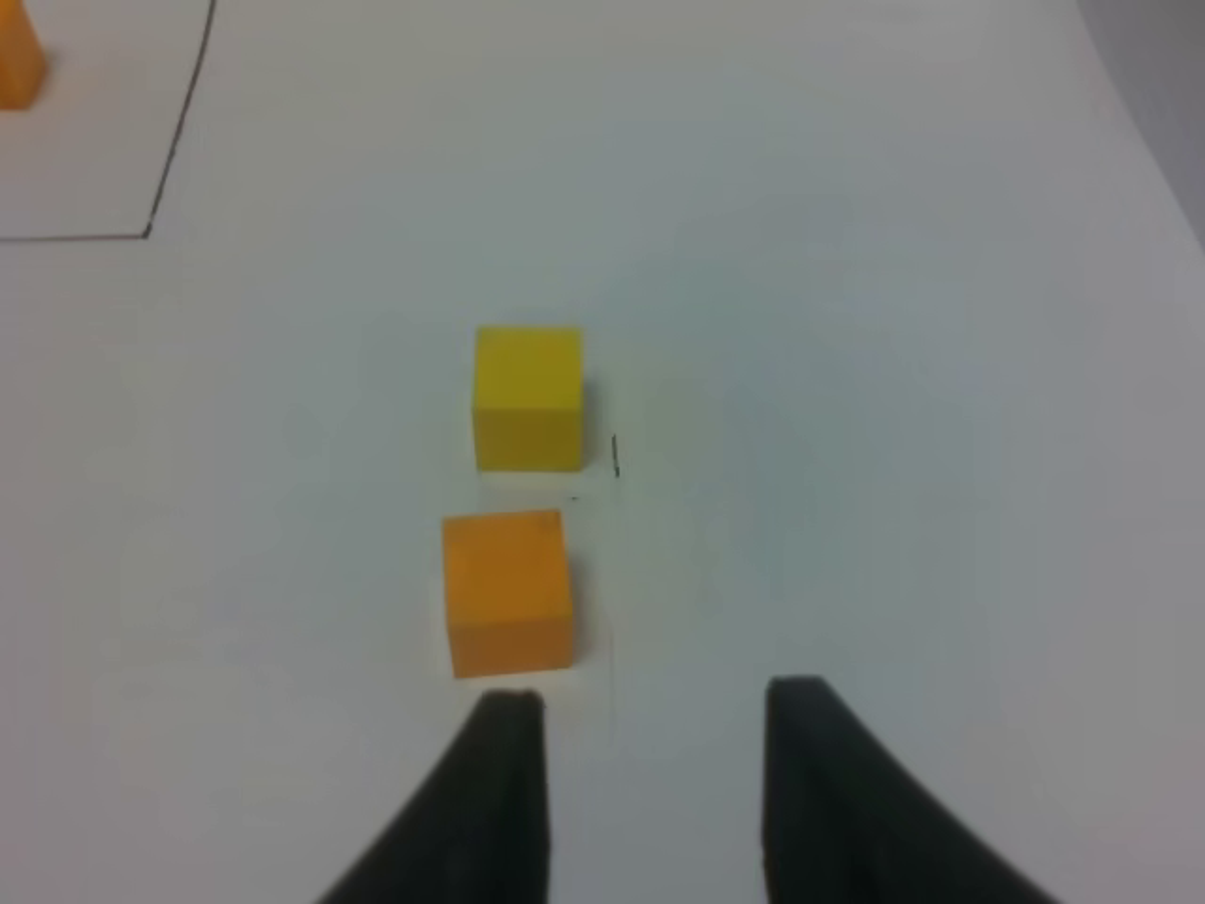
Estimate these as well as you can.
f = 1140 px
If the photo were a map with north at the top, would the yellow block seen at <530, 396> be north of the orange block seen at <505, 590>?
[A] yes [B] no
A
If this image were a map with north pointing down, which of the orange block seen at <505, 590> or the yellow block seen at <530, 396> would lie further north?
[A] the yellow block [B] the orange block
B
